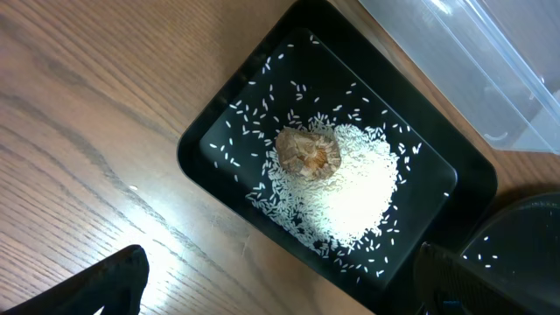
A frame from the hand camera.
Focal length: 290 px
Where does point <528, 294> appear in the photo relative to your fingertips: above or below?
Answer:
below
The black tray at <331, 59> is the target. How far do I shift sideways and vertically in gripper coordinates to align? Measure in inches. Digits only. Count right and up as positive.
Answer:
1.9, 1.4
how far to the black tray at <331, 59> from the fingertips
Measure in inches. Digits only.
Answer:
9.2
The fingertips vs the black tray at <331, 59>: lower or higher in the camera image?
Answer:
lower
